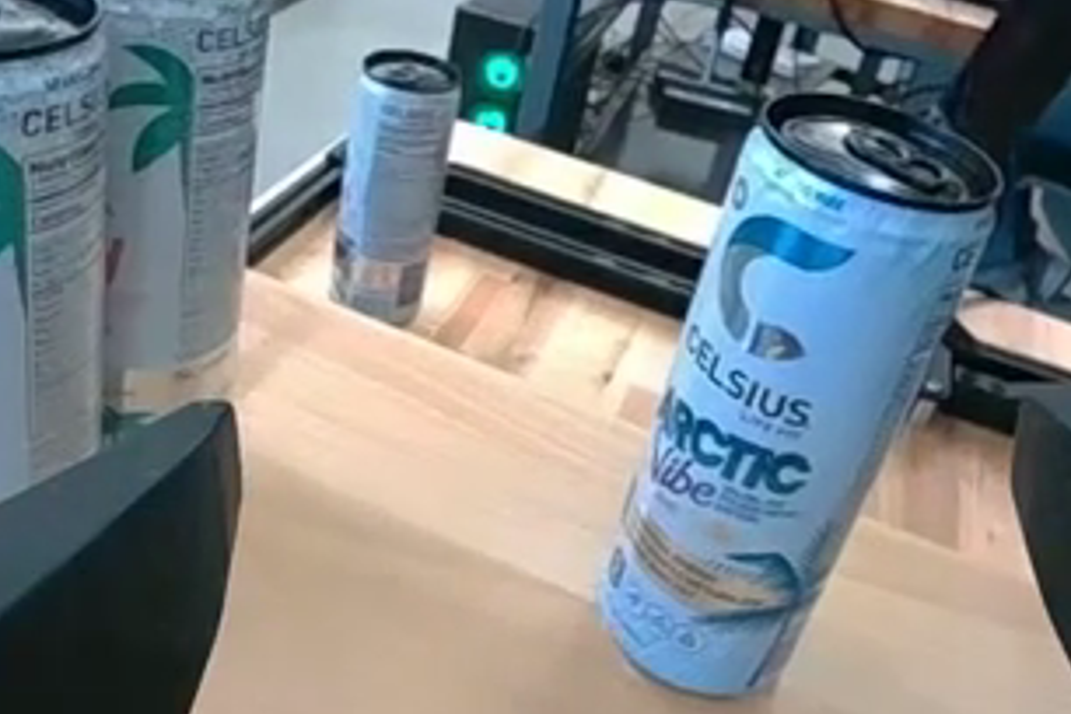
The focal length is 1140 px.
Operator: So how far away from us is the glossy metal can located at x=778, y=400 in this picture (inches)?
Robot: 9.9 in.
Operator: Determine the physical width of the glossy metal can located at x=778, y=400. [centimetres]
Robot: 5.4 cm.
